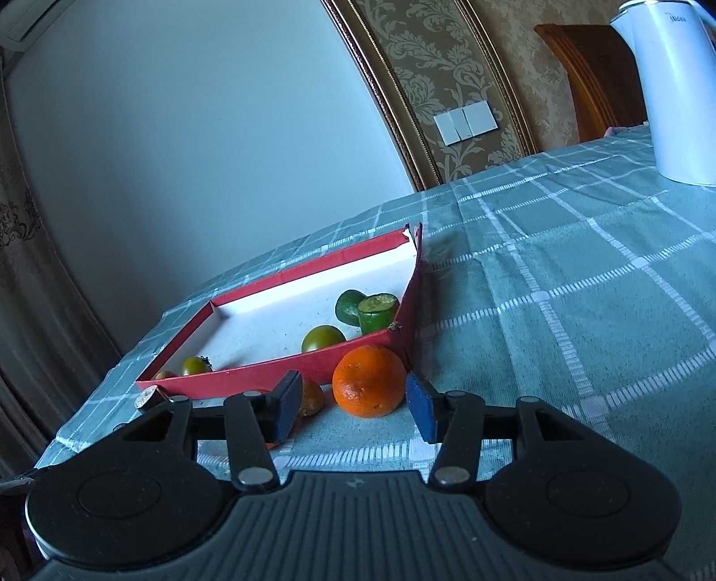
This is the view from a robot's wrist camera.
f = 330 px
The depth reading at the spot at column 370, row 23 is 26.7 in.
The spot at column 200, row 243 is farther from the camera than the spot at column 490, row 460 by 33.6 in.
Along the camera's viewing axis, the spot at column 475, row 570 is 1.3 in out.
